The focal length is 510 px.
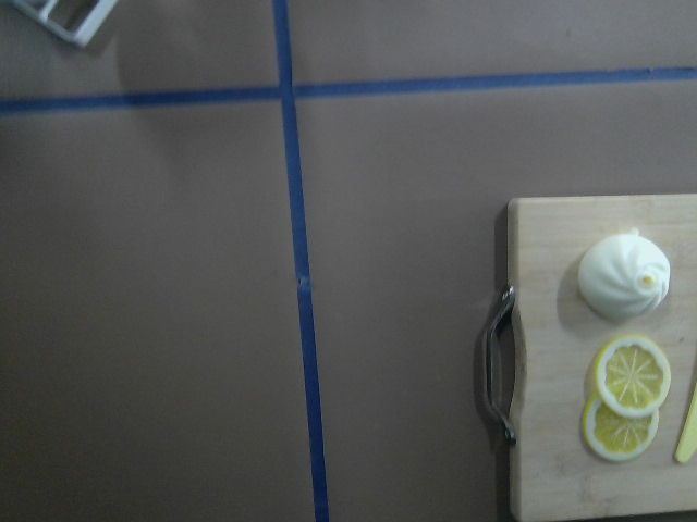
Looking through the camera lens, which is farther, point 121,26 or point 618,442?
point 618,442

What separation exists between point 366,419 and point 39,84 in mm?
323

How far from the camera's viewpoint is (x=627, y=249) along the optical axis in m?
0.331

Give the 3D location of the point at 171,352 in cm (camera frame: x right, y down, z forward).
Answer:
(-12.5, 6.3, 35.6)

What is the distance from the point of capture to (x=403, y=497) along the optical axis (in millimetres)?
375

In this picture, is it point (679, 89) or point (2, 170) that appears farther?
point (679, 89)

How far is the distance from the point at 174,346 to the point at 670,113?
15.69 inches

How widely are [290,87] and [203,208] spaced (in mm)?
103

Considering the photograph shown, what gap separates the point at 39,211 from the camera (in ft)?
1.127

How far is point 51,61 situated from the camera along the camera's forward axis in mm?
338

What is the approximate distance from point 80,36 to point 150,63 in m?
0.047

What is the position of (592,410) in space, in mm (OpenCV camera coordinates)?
(175, 106, 364)

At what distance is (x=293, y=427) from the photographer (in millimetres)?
366

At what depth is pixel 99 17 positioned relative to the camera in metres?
0.338

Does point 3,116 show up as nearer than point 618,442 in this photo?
Yes

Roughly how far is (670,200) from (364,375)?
25.3 cm

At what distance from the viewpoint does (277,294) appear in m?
0.359

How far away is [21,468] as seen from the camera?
353 millimetres

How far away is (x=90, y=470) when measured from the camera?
1.170 ft

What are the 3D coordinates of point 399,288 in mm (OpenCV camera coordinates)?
(36, 18, 366)

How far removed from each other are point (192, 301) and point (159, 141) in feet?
0.369
